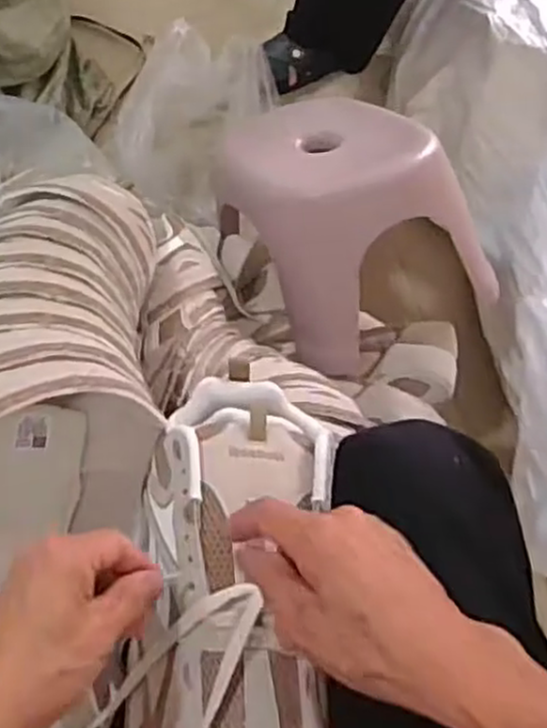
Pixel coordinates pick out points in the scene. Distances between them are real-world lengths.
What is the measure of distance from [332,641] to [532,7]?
92.5 cm

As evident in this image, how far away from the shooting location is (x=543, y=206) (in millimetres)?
920

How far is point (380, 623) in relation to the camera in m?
0.351

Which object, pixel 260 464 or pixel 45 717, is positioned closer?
pixel 45 717

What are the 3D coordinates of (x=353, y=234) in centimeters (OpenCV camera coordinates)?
(8.0, -13.6, 73.6)

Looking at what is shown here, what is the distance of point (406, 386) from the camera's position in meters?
0.812

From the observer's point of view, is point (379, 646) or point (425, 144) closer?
point (379, 646)

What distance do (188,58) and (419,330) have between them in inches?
20.31

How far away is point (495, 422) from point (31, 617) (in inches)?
27.82

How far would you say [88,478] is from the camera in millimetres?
552

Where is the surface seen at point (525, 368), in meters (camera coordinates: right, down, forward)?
(0.272, -0.007, 0.867)

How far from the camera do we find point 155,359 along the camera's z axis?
0.650 metres

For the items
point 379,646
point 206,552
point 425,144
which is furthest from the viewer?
point 425,144

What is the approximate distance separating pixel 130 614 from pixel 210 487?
0.291 feet

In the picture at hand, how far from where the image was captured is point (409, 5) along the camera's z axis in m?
1.114

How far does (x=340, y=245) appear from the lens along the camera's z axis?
29.21 inches

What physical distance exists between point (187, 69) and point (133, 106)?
12.9cm

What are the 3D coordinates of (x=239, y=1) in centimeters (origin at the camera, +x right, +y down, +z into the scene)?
(-5.5, -65.7, 119.3)

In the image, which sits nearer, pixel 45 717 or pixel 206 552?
pixel 45 717

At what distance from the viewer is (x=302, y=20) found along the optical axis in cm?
102.0

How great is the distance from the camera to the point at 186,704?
0.431 metres

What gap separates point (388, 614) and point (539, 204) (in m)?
0.706

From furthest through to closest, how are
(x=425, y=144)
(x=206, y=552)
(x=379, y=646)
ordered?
(x=425, y=144)
(x=206, y=552)
(x=379, y=646)
